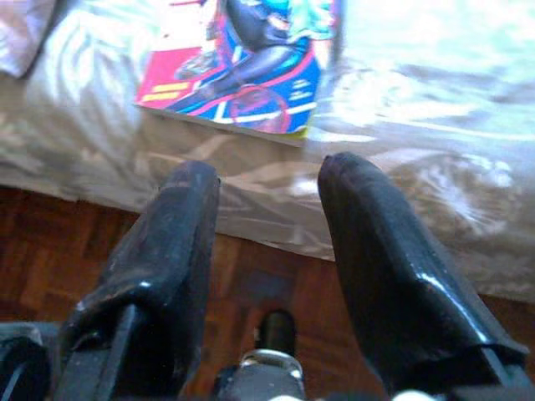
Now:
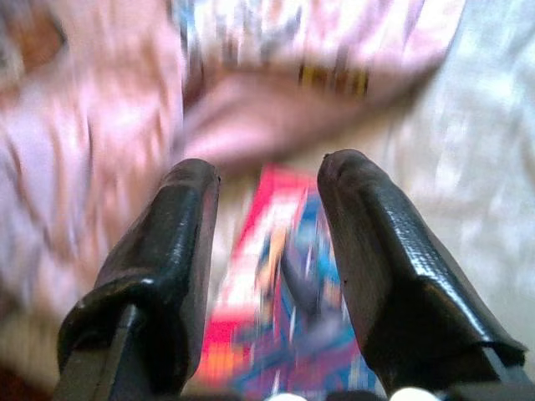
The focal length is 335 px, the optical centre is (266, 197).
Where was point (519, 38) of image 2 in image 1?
out of view
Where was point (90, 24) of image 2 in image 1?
out of view
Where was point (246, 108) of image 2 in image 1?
out of view
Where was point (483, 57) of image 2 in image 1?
out of view
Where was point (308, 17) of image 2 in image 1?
out of view
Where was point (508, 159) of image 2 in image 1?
out of view
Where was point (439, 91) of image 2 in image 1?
out of view
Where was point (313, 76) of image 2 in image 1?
out of view
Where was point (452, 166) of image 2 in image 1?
out of view
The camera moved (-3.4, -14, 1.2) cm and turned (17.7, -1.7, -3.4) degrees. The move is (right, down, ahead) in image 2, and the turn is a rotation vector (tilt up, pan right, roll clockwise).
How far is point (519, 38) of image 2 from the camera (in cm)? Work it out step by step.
Match in image 1: out of view, so can't triangulate
Depth ≈ 44.9 cm
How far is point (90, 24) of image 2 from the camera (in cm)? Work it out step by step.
Match in image 1: out of view, so can't triangulate
Depth ≈ 47.9 cm
